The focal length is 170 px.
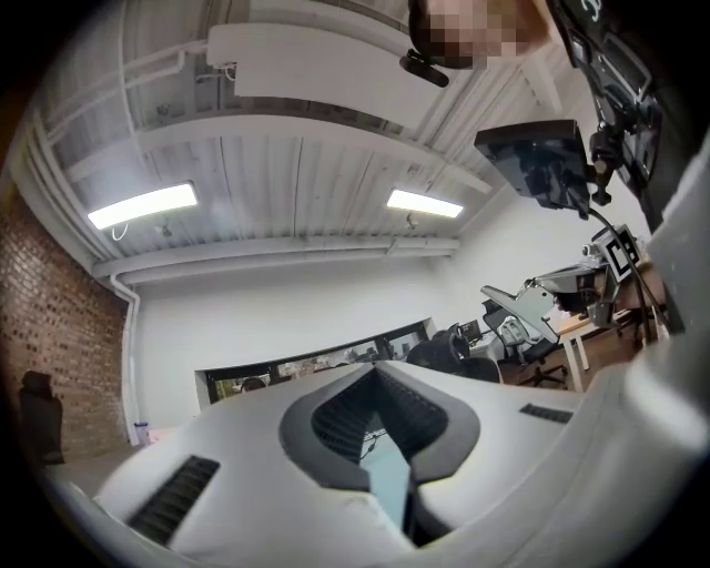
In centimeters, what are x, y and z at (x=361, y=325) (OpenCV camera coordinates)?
(1.7, 62.3, 228.8)

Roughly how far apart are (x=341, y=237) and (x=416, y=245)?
1.13 metres

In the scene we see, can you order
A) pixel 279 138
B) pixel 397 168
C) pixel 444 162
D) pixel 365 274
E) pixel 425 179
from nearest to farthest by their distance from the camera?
pixel 279 138, pixel 444 162, pixel 397 168, pixel 425 179, pixel 365 274

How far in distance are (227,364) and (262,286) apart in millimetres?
1057

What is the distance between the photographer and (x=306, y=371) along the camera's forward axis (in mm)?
1945

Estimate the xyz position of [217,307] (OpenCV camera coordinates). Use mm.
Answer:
(-1787, 338, 1724)

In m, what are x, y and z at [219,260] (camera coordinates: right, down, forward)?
(-1.546, -0.230, 1.513)

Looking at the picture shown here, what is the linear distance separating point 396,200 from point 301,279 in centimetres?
160.2

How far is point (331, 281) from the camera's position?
2414 mm

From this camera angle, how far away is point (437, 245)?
2532 millimetres

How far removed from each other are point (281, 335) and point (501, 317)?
8.725ft

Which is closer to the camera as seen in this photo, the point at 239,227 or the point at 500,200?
the point at 239,227

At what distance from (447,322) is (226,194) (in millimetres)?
3631

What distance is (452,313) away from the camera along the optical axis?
284.8cm

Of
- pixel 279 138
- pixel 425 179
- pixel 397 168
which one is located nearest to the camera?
pixel 279 138

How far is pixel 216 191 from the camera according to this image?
4.119ft

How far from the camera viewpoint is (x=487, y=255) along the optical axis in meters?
2.35

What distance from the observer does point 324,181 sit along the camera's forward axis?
64.63 inches

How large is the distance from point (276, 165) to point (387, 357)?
279.6 cm

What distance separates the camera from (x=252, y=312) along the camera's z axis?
1872mm

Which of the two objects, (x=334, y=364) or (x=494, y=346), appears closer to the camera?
(x=494, y=346)

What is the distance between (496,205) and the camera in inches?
82.60

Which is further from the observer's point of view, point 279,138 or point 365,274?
point 365,274
